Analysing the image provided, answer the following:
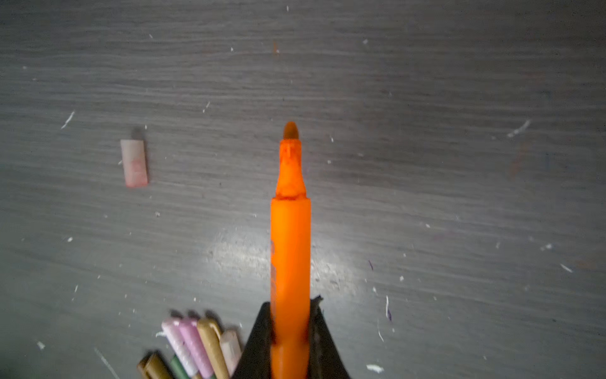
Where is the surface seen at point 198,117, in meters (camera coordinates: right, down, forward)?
(-0.072, -0.054, 0.164)

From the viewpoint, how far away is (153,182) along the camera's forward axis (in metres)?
0.186

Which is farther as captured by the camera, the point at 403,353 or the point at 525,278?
the point at 403,353

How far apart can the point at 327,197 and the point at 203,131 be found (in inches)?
4.21

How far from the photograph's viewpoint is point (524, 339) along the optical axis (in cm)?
14.7

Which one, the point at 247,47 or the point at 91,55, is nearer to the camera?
the point at 247,47

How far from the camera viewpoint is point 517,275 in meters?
0.140

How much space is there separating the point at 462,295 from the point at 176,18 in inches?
10.83

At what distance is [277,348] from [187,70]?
17.5 centimetres

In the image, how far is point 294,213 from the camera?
7.0cm

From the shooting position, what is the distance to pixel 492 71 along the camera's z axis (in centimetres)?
12.1

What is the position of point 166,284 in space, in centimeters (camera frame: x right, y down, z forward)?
(-12.2, 8.5, 20.8)

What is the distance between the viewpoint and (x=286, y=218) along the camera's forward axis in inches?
2.78

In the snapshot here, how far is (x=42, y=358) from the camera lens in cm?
28.6

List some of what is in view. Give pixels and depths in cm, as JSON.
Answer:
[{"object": "orange pen", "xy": [290, 249], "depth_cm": 7.1}]

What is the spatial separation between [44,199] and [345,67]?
31.4 centimetres

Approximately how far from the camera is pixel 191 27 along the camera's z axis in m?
0.152

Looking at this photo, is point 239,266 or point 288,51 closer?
point 288,51
